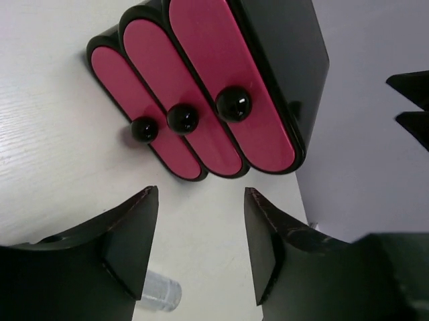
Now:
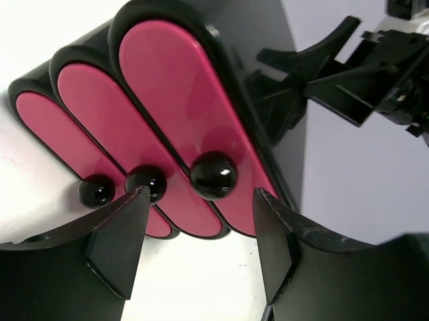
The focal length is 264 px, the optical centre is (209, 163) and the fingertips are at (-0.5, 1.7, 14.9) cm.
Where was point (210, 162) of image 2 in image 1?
[230, 92]
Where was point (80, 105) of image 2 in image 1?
[138, 54]
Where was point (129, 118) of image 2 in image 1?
[172, 62]
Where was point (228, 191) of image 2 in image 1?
[243, 115]
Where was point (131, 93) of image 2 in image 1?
[176, 41]
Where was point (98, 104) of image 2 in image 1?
[151, 52]
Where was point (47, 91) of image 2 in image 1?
[115, 45]
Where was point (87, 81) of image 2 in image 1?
[144, 34]
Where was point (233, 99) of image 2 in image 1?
[248, 39]
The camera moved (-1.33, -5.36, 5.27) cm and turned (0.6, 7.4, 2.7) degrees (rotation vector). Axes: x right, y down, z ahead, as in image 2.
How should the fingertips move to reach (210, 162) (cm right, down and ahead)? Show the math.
Same point in image 1: (230, 92)
Lens distortion: small
Corrected for the turn = (230, 92) rotated by (-0.6, -7.4, -2.7) degrees = (193, 95)
Disparity in y = 95 - 162 = -67 px
Pixels from centre = 95 - 163 = -68 px
Depth = (focal length * move down - pixels from centre * move ahead) / disparity = (264 * (-5.36) - (-68) * 5.27) / (-67) = (-1415.04 - (-358.36)) / (-67) = -1056.68 / (-67) = 15.8 cm
Right of the camera = (x - centre x) * depth / focal length = (210 - 209) * 15.8 / 264 = 0.1 cm
Down from the camera = (y - centre y) * depth / focal length = (162 - 163) * 15.8 / 264 = -0.1 cm
Offset = (right, down, depth) - fingertips = (0.1, -0.1, 15.8) - (-0.5, 1.7, 14.9) = (0.6, -1.8, 0.9) cm
Is that point where the fingertips would close? no
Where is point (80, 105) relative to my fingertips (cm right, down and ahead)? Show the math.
Same point in image 1: (138, 54)
Lens distortion: small
Corrected for the turn = (138, 54) rotated by (-0.6, -7.4, -2.7) degrees = (95, 57)
Disparity in y = 57 - 105 = -48 px
Pixels from centre = 57 - 163 = -106 px
Depth = (focal length * move down - pixels from centre * move ahead) / disparity = (264 * (-5.36) - (-106) * 5.27) / (-48) = (-1415.04 - (-558.62)) / (-48) = -856.42 / (-48) = 17.8 cm
Right of the camera = (x - centre x) * depth / focal length = (80 - 209) * 17.8 / 264 = -8.7 cm
Down from the camera = (y - centre y) * depth / focal length = (105 - 163) * 17.8 / 264 = -3.9 cm
Offset = (right, down, depth) - fingertips = (-8.7, -3.9, 17.8) - (-0.5, 1.7, 14.9) = (-8.2, -5.6, 2.9) cm
Is that point where the fingertips would close? no
